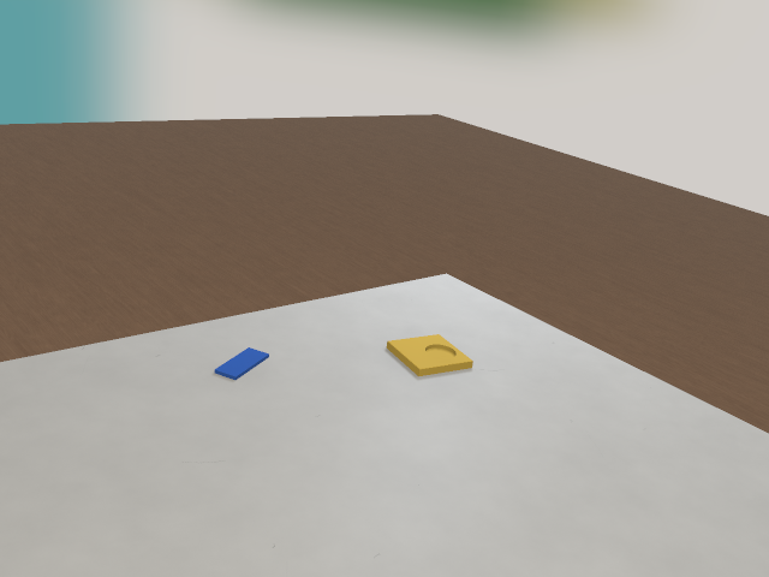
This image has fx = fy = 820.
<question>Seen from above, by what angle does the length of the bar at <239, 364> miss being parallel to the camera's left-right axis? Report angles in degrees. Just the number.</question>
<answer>66</answer>
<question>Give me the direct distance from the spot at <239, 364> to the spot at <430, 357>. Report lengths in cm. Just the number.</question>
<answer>20.6</answer>
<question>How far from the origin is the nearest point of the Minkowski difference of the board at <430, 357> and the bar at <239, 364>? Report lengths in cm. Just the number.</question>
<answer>13.6</answer>
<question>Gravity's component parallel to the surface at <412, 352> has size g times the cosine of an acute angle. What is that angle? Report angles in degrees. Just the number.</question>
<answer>89</answer>
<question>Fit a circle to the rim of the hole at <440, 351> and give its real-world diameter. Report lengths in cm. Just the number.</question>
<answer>3.5</answer>
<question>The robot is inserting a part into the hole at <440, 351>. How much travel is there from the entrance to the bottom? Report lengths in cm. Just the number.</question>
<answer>0.4</answer>
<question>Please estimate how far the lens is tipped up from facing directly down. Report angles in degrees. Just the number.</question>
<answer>68</answer>
